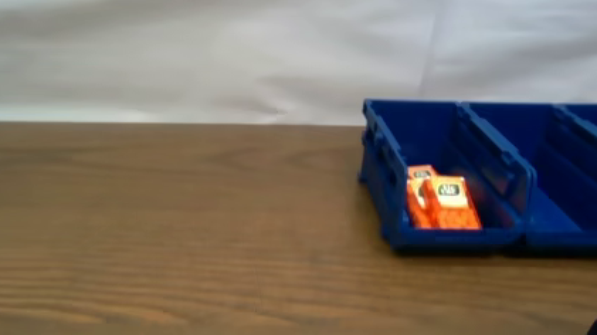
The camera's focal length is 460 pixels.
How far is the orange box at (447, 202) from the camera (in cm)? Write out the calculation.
True span ≈ 3.7 cm
Edges: (426, 202), (472, 202)
Span in pixels = 472 - 426 = 46 px
Depth = focal length * true span / span in pixels = 460 * 3.7 / 46 = 37.0 cm
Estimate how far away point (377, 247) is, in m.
0.392
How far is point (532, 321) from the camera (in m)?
0.323
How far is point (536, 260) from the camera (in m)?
0.377
